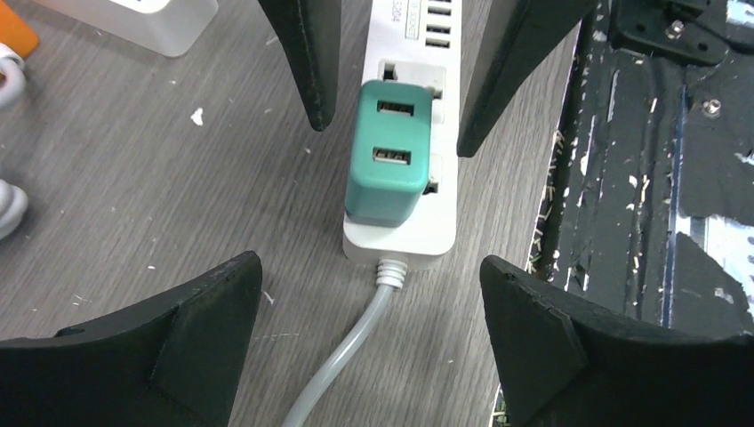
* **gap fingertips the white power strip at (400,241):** 0.018 m
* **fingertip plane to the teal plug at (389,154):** 0.015 m
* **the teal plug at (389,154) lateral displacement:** 0.007 m right
